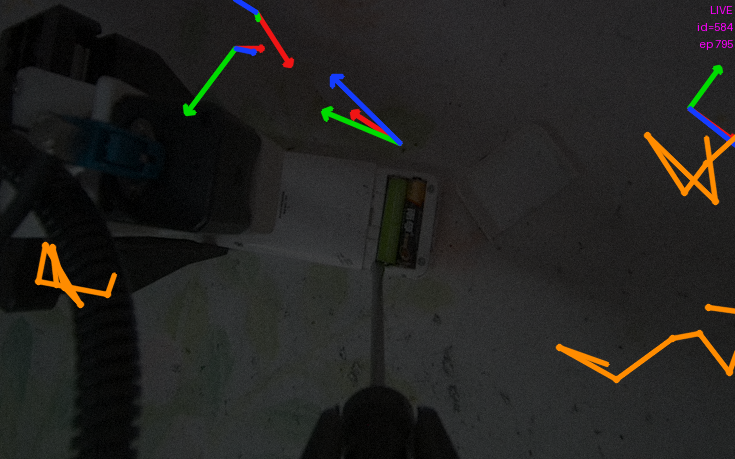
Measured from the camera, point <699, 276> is one hundred ninety-two millimetres away.
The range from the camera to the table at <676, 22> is one hundred ninety-eight millimetres.
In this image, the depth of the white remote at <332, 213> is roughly two hundred seven millimetres.
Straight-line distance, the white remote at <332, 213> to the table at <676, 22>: two hundred eight millimetres.
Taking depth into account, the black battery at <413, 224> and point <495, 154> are fifty-eight millimetres apart.
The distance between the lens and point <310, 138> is two hundred twenty-eight millimetres.
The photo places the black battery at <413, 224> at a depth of two hundred three millimetres.
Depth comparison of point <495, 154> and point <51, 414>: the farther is point <51, 414>.
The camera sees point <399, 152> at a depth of two hundred nineteen millimetres.
